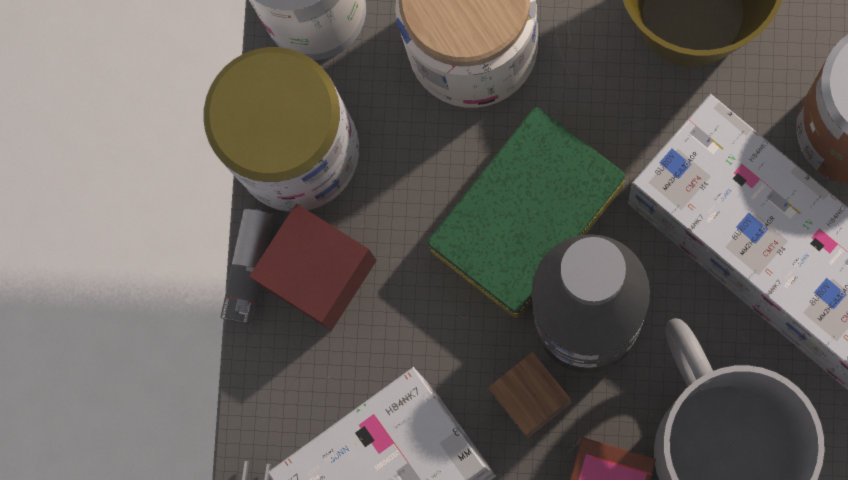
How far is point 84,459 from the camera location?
204.4cm

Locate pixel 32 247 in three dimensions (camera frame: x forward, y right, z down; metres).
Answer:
(2.080, -0.407, 0.008)

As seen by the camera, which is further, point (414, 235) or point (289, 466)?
point (414, 235)

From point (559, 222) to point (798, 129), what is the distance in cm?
14.9

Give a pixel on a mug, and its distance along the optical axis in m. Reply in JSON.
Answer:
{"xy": [735, 422], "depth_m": 1.135}

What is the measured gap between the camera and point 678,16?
1171 mm

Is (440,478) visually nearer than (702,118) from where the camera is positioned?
Yes

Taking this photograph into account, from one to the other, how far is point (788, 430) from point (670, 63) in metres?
0.223

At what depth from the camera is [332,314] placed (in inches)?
44.59

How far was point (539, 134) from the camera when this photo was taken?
113.8 cm

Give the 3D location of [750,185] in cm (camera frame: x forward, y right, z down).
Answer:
(108.6, 17.7, -3.0)

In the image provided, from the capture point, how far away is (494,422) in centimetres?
114.9

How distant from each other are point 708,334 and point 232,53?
104.5 centimetres

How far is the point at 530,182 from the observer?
113.5 cm

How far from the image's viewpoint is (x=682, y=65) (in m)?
1.167

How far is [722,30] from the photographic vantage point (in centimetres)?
116.8

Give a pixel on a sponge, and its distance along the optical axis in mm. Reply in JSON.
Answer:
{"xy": [525, 209], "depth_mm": 1133}

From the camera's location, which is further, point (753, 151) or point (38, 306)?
point (38, 306)

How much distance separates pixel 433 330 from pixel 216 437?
0.140 metres
